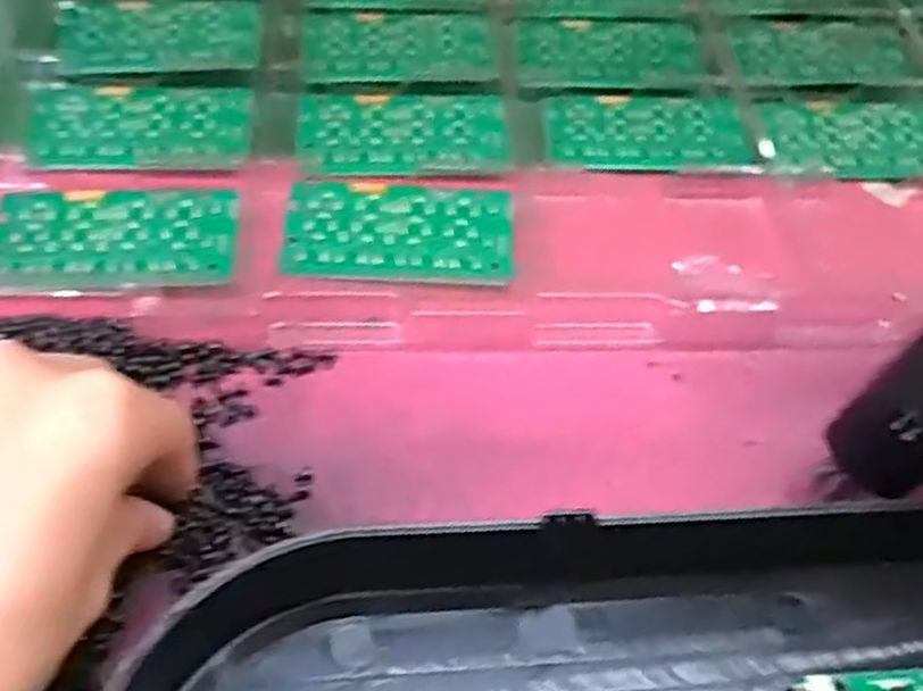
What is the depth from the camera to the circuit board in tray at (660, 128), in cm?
42.4
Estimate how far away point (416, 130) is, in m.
0.404
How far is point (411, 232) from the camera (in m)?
0.358
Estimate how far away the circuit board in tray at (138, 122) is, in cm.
39.2
